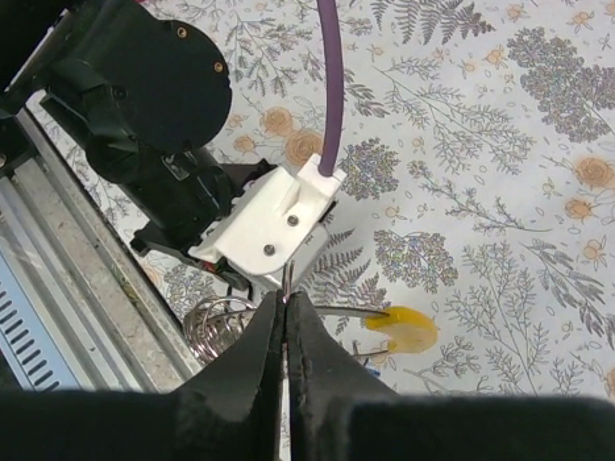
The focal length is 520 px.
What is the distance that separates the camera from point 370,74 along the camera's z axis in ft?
1.63

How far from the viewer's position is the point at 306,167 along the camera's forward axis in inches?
10.21

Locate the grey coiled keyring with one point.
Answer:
(213,323)

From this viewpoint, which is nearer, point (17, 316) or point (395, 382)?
point (395, 382)

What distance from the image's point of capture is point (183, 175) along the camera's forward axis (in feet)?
0.97

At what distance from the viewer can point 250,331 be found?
10.6 cm

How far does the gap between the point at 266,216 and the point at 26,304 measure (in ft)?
0.97

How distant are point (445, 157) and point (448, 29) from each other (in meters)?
0.14

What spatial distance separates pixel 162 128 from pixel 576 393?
13.97 inches

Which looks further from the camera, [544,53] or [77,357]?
[544,53]

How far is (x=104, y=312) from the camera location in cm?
43.2

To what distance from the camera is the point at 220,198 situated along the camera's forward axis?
303mm

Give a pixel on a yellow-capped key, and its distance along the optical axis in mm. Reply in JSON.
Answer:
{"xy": [407, 328], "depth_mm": 413}

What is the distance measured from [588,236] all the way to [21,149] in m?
0.51

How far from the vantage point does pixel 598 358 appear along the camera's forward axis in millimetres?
397

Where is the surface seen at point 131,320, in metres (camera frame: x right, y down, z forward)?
(-0.149, 0.076, 0.428)

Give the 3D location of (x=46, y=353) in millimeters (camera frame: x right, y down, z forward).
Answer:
(-219, 103, 422)

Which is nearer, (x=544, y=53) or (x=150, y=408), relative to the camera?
(x=150, y=408)

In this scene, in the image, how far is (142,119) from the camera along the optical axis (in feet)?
0.70
